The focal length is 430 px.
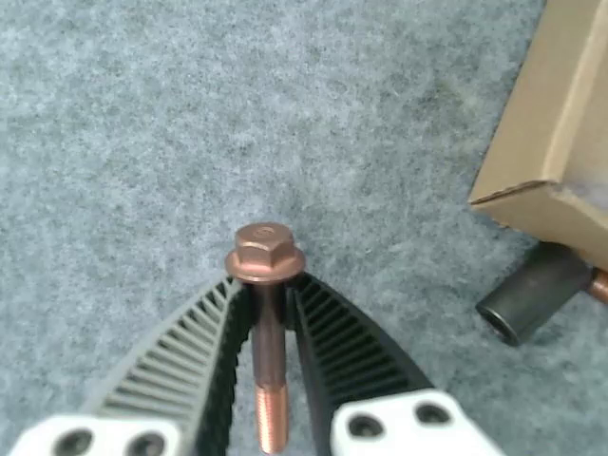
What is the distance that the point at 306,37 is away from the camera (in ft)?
0.567

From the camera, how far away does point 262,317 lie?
4.59 inches

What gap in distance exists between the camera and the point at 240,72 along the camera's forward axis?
0.170 meters

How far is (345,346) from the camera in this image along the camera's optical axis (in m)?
0.093

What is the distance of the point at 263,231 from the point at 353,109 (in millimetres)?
80

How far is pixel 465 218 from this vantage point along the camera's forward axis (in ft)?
0.562

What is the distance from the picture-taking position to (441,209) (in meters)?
0.171

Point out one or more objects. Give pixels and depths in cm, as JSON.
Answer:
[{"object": "copper bolt", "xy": [267, 322], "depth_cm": 11.7}]

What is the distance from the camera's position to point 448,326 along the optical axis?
0.169 metres

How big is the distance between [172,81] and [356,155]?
0.078 meters

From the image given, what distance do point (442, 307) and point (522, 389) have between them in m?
0.044

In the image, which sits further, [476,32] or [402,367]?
[476,32]

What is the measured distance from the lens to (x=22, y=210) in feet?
0.539

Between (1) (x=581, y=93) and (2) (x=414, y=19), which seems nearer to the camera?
(1) (x=581, y=93)

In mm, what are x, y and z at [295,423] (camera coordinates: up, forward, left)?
(-76, 168, 1)

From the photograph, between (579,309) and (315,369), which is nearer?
(315,369)

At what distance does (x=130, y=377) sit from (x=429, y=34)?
0.548ft

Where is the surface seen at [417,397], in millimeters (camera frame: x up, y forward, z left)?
(-30, 76, -21)
